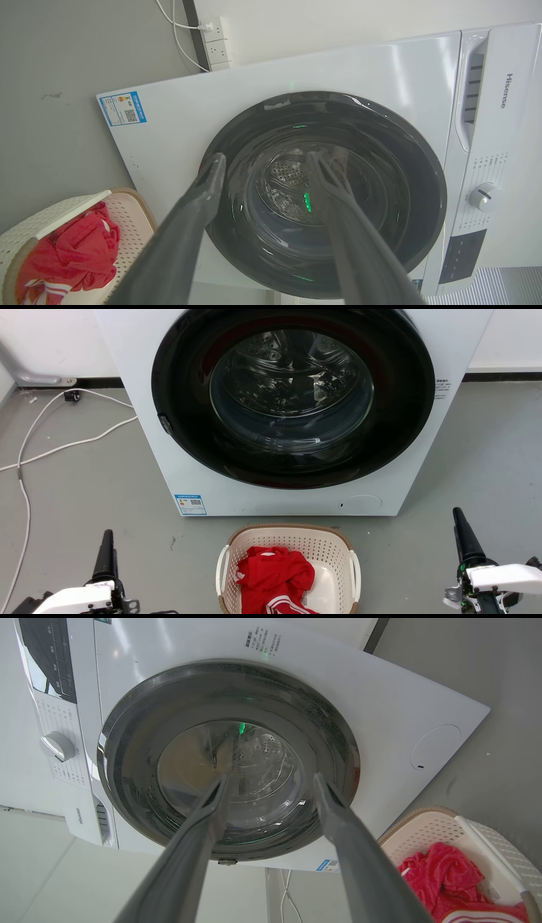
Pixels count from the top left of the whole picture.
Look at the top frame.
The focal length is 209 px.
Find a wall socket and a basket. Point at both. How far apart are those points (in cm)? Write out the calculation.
Wall socket: at (216, 45), depth ≈ 103.5 cm
Basket: at (127, 212), depth ≈ 42.8 cm
Gap in the image plane ≈ 64.4 cm
Depth gap = 103.5 - 42.8 = 60.7 cm
Straight-line distance = √(gap in the image plane² + depth gap²) = √(64.4² + 60.7²) = 88.5 cm
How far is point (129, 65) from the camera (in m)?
0.614
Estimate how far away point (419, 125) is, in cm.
36.3
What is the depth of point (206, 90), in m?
0.413
